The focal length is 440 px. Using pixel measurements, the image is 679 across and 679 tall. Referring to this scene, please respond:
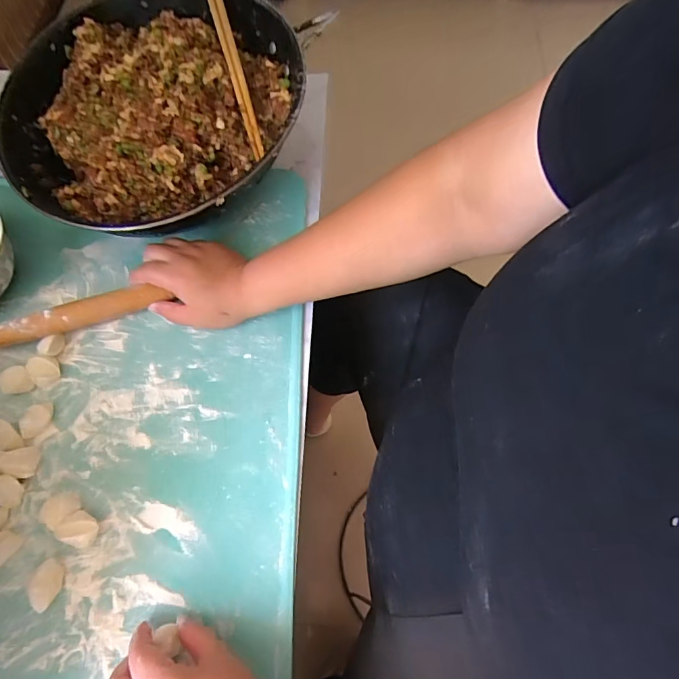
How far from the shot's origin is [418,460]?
1.045 feet

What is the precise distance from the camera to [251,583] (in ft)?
1.082

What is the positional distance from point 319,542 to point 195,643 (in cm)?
63.9

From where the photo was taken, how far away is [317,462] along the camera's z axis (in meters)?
0.935

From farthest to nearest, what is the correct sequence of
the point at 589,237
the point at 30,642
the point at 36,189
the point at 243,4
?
the point at 243,4 → the point at 36,189 → the point at 30,642 → the point at 589,237

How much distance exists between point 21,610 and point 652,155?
1.622 ft

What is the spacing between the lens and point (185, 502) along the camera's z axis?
358mm

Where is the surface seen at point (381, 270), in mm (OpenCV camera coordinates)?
(32, -54, 388)

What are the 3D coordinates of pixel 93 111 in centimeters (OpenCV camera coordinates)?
(-26.1, -23.4, 47.8)

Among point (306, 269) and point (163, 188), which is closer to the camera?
point (306, 269)

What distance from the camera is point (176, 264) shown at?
16.41 inches

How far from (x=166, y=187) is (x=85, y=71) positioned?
0.157 m

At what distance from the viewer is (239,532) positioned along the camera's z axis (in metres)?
0.350

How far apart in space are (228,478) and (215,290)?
175 mm

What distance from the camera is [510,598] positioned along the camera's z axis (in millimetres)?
172

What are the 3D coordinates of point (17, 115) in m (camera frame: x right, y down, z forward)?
(-0.347, -0.234, 0.479)

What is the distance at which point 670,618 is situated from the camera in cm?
13.2

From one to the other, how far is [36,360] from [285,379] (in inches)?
9.32

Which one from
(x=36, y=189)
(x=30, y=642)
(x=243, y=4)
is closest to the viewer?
(x=30, y=642)

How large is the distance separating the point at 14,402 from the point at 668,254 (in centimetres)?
49.3

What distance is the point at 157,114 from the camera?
0.477 metres

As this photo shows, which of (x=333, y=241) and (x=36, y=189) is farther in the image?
(x=36, y=189)

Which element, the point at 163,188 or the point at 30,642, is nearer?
the point at 30,642
